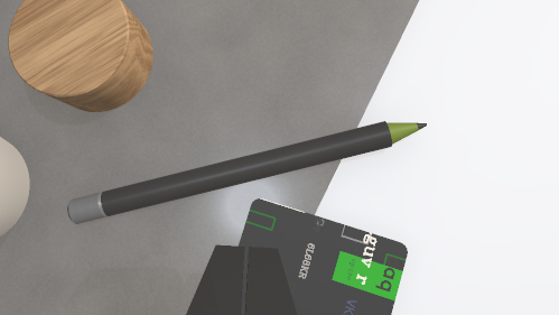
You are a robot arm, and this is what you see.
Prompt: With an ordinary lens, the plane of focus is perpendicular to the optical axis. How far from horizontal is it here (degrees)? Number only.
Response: 7

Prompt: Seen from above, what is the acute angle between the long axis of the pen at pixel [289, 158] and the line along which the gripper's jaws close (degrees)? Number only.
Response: 17

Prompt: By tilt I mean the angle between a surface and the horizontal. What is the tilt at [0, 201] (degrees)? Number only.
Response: 79

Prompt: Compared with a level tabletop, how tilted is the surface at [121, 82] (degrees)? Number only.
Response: 90

